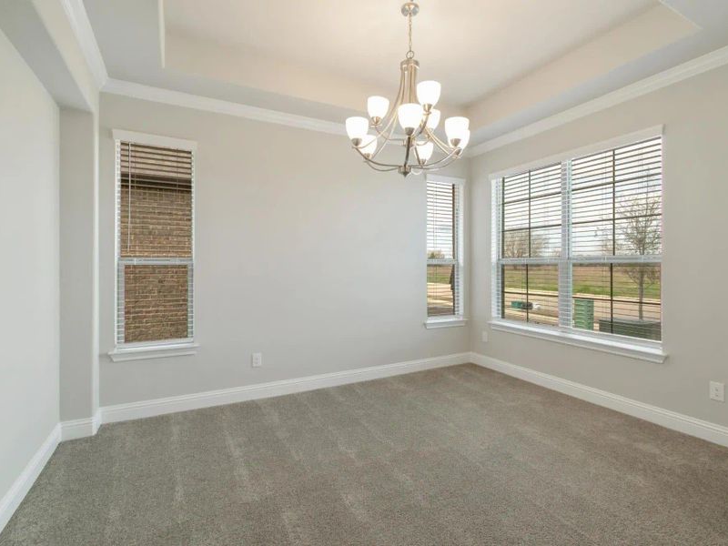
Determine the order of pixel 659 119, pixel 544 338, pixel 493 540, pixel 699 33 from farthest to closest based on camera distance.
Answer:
1. pixel 544 338
2. pixel 659 119
3. pixel 699 33
4. pixel 493 540

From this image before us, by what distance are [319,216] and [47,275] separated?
221cm

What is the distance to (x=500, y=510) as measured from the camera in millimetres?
2048

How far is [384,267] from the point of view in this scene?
14.6 feet

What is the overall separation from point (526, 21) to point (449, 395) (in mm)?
3169

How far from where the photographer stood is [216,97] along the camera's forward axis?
3.52 m

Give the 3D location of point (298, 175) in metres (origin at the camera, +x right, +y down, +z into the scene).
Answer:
(-0.64, -0.96, 3.96)

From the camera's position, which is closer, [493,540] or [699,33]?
[493,540]

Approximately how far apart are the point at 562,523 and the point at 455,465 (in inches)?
27.8

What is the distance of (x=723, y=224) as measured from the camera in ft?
8.88

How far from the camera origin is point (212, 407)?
3.60 m

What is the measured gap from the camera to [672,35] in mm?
2564

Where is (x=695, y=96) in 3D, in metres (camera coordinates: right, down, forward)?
(2.44, -1.30, 2.85)

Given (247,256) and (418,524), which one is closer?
(418,524)

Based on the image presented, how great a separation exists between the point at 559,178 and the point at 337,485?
3.42m

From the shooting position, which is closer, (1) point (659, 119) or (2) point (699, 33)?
(2) point (699, 33)

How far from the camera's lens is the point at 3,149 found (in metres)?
2.03

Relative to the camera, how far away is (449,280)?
4961mm

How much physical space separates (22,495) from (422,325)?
3610 millimetres

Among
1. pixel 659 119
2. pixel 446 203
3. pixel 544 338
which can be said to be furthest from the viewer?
pixel 446 203

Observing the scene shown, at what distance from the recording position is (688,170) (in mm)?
2887

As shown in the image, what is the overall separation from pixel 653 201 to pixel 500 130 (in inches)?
67.8

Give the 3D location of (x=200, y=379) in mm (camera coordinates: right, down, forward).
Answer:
(-1437, 936, 3582)
